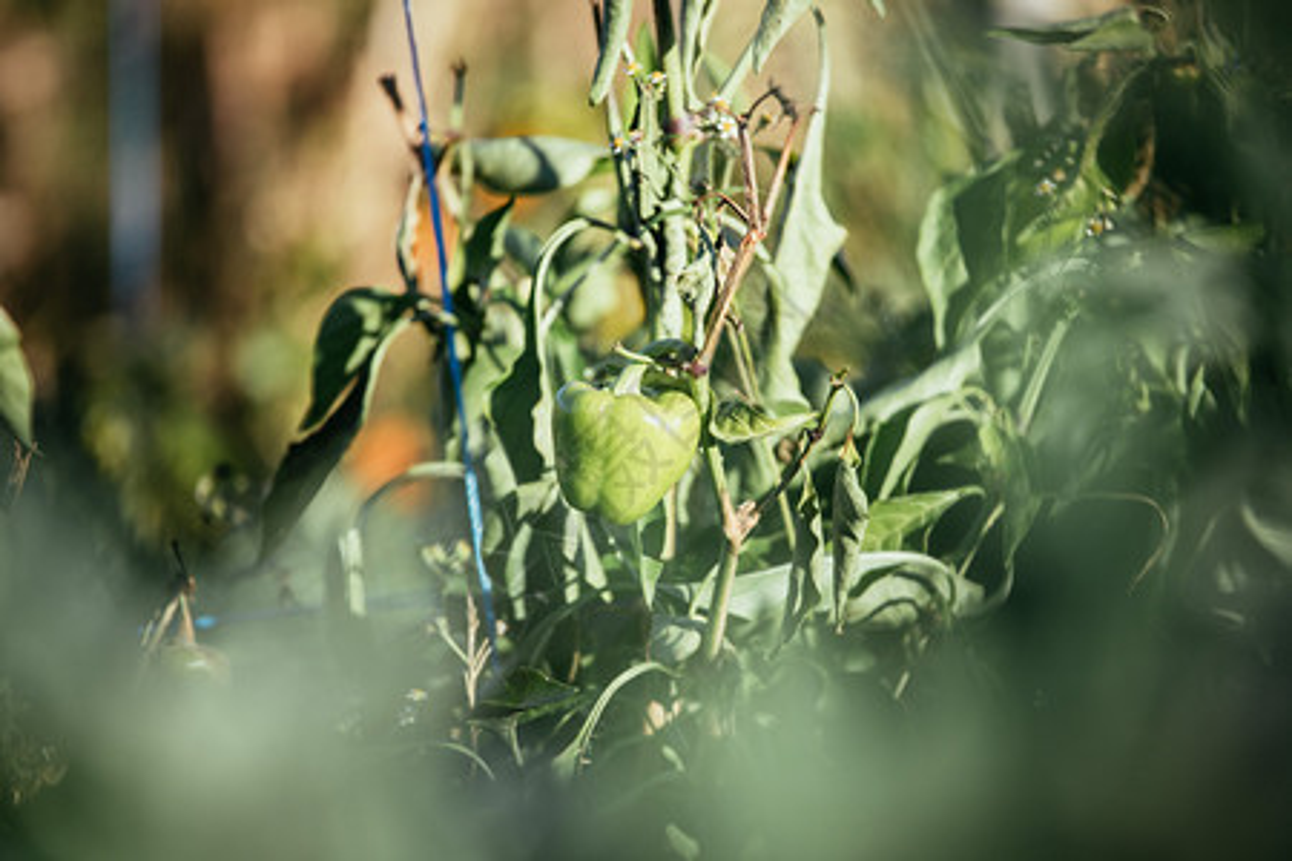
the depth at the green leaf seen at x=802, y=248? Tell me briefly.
That's 94.4 cm.
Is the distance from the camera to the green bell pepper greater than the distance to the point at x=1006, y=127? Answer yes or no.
no
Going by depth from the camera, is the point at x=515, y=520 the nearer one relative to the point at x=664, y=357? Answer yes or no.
no
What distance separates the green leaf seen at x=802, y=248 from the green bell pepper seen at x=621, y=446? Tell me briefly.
~23.5 cm
